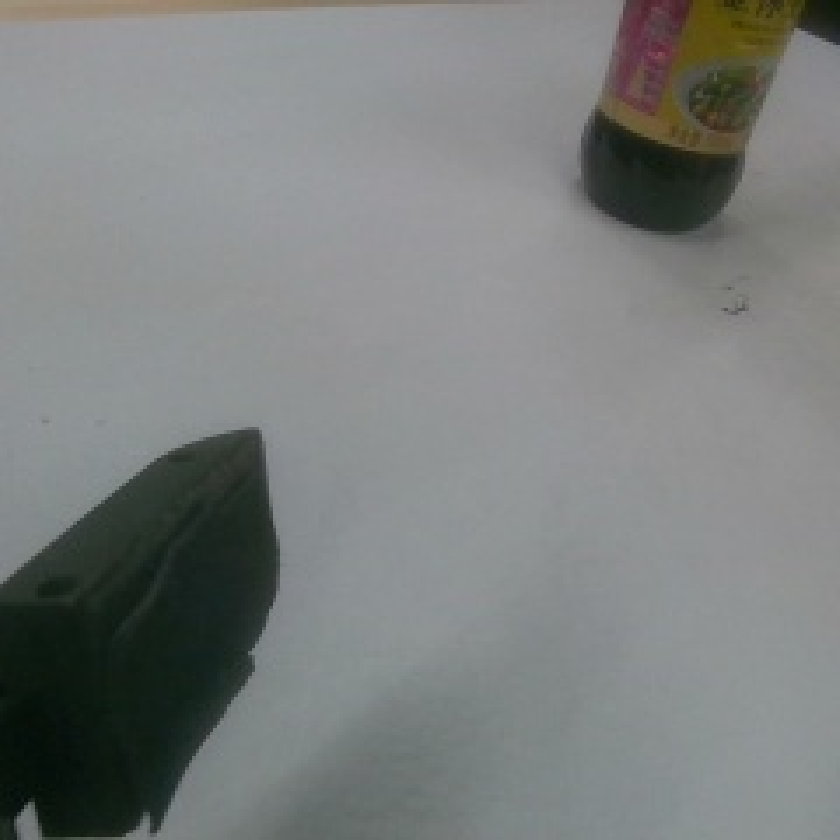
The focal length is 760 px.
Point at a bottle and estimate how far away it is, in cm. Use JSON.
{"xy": [701, 47], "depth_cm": 25.2}
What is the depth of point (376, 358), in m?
0.212
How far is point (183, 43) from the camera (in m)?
0.338
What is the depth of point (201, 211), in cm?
24.5
